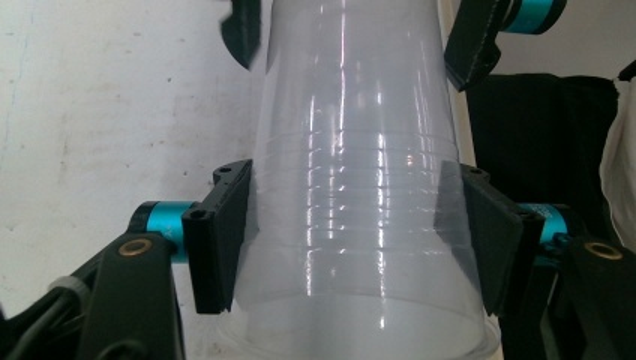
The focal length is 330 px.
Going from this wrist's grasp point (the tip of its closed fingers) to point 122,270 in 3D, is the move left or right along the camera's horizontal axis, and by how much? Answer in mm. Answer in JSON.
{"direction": "left", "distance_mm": 48}

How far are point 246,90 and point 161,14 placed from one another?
90 mm

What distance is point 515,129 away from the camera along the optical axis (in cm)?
35.5

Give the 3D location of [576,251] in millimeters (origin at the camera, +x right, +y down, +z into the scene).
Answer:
(52, 14, 65)

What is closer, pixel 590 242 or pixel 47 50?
pixel 590 242

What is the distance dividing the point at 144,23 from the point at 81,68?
0.05 m

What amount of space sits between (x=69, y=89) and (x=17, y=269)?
0.12 meters

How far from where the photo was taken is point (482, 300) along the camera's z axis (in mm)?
82

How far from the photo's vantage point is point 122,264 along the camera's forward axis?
0.211ft

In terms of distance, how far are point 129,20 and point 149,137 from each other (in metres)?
0.09

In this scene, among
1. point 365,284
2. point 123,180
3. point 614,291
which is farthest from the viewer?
point 123,180

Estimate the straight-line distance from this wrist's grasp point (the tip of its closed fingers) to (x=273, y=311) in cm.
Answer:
4.6

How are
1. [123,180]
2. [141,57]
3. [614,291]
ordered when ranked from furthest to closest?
[141,57]
[123,180]
[614,291]

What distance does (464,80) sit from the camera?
3.54 inches

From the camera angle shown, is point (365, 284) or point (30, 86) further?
point (30, 86)

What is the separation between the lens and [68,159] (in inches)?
8.20

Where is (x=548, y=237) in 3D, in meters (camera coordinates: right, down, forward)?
(0.052, 0.013, 0.073)

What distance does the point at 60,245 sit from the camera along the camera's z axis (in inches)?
7.71

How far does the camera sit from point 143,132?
0.21m

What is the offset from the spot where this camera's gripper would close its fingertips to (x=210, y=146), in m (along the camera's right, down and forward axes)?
(-0.080, -0.030, 0.100)

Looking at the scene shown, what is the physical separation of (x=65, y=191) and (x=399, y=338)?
0.22 meters

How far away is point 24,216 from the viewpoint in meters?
0.20

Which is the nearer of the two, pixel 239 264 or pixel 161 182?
pixel 239 264

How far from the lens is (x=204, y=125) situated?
21.7cm

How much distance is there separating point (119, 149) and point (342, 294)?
19.6 cm

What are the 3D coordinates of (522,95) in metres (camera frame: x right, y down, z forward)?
(0.232, -0.097, 0.367)

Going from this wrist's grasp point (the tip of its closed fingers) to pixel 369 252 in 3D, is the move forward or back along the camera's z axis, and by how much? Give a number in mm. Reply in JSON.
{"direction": "back", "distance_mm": 35}
